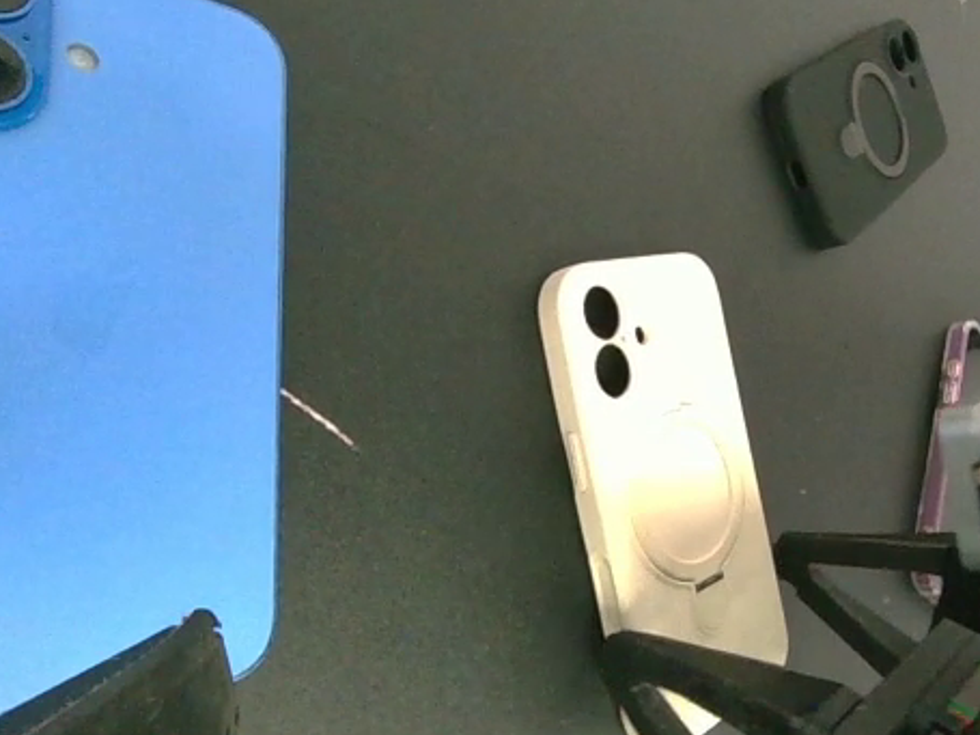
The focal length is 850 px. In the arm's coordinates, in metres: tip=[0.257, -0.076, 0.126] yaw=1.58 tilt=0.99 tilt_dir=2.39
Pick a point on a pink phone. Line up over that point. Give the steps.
Pink phone: at (978, 369)
Where the gripper would land: (230, 619)
Offset right in the picture ≈ 0.373 m
Offset up in the picture ≈ 0.112 m
Picture right, in the arm's axes = (cos(yaw), sin(yaw)) = (cos(1.58), sin(1.58)) = (-0.009, 1.000)
Picture up, in the arm's axes = (-sin(yaw), cos(yaw)) = (-1.000, -0.009)
Move = offset right · picture right + offset up · picture up = 0.373 · (-0.009, 1.000) + 0.112 · (-1.000, -0.009) = (-0.115, 0.372) m
Target = tip + move = (0.257, -0.076) + (-0.115, 0.372) = (0.142, 0.296) m
Length of the move = √((-0.115)² + 0.372²) = 0.389 m
Already lined up (within 0.02 m)? 0.389 ≥ 0.02, so no
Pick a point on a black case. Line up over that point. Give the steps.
Black case: at (843, 171)
Where the gripper would land: (230, 619)
Offset right in the picture ≈ 0.239 m
Offset up in the picture ≈ 0.177 m
Picture right, in the arm's axes = (cos(yaw), sin(yaw)) = (cos(1.58), sin(1.58)) = (-0.009, 1.000)
Picture up, in the arm's axes = (-sin(yaw), cos(yaw)) = (-1.000, -0.009)
Move = offset right · picture right + offset up · picture up = 0.239 · (-0.009, 1.000) + 0.177 · (-1.000, -0.009) = (-0.179, 0.237) m
Target = tip + move = (0.257, -0.076) + (-0.179, 0.237) = (0.078, 0.161) m
Length of the move = √((-0.179)² + 0.237²) = 0.297 m
Already lined up (within 0.02 m)? 0.297 ≥ 0.02, so no
